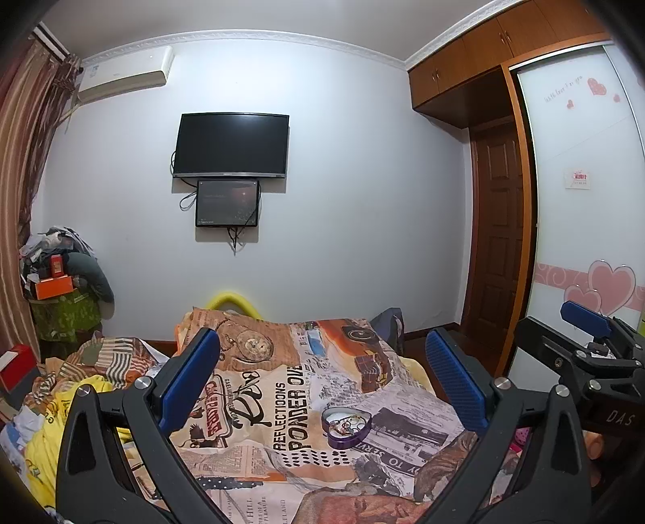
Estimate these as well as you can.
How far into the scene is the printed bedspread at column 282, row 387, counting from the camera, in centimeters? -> 53 cm
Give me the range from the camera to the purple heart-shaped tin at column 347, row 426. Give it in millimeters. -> 402 mm
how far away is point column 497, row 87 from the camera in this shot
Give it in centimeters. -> 104 cm
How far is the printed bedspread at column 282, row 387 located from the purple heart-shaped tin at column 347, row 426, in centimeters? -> 19 cm
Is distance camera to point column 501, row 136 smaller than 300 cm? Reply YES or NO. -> YES
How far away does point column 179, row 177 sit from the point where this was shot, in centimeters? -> 130 cm
